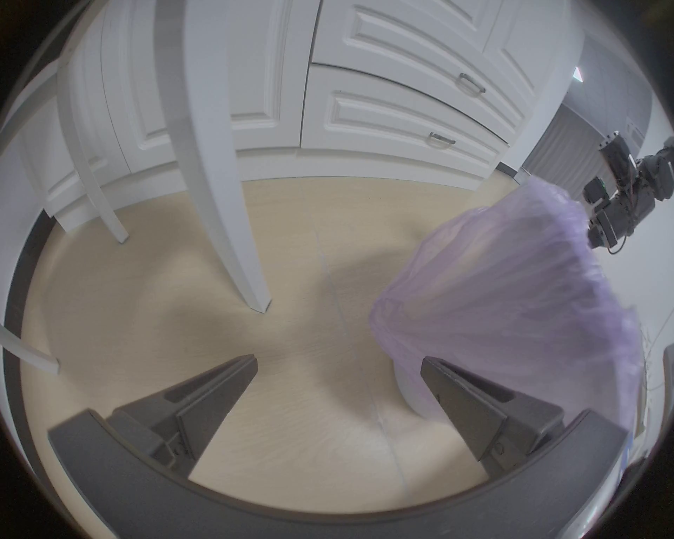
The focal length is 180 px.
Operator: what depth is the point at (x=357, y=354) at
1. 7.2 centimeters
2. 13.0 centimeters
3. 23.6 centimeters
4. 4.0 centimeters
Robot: 3
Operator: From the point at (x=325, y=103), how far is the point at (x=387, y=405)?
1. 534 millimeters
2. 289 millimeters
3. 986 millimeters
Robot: 1
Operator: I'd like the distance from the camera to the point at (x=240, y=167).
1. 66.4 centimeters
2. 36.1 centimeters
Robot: 2
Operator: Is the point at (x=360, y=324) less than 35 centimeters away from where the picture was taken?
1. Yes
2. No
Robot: 1
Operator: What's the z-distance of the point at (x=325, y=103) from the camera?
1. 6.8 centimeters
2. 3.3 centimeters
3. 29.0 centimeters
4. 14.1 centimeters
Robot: 3
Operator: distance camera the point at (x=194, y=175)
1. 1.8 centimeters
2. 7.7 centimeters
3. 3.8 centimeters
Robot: 2
